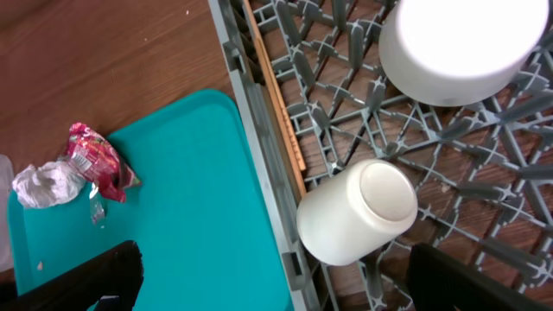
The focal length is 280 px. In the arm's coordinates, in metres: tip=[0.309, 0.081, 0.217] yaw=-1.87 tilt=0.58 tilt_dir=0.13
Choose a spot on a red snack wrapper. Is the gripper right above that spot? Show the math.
Red snack wrapper: at (91, 155)
Spot straight below the gripper: (317, 214)
Gap right in the picture ≈ -0.316 m
Gap up in the picture ≈ 0.057 m
Picture right, in the arm's axes = (cos(yaw), sin(yaw)) = (cos(-1.87), sin(-1.87)) = (-0.295, -0.956)
Picture up, in the arm's axes = (-sin(yaw), cos(yaw)) = (0.956, -0.295)
Move = gap right × picture right + gap up × picture up = -0.316 × (-0.295, -0.956) + 0.057 × (0.956, -0.295) = (0.148, 0.285) m
Target = tip + move = (0.309, 0.081) + (0.148, 0.285) = (0.457, 0.366) m
Distance to move = √(0.148² + 0.285²) = 0.321 m
Lined up (within 0.02 m)? 0.321 ≥ 0.02, so no
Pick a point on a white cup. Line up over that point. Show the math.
White cup: at (458, 43)
Spot straight below the gripper: (317, 214)
Gap right in the picture ≈ 0.103 m
Gap up in the picture ≈ 0.126 m
Picture right, in the arm's axes = (cos(yaw), sin(yaw)) = (cos(-1.87), sin(-1.87)) = (-0.295, -0.956)
Picture up, in the arm's axes = (-sin(yaw), cos(yaw)) = (0.956, -0.295)
Move = gap right × picture right + gap up × picture up = 0.103 × (-0.295, -0.956) + 0.126 × (0.956, -0.295) = (0.090, -0.136) m
Target = tip + move = (0.309, 0.081) + (0.090, -0.136) = (0.399, -0.055) m
Distance to move = √(0.090² + (-0.136)²) = 0.163 m
Lined up before moving (within 0.02 m)? 0.163 ≥ 0.02, so no
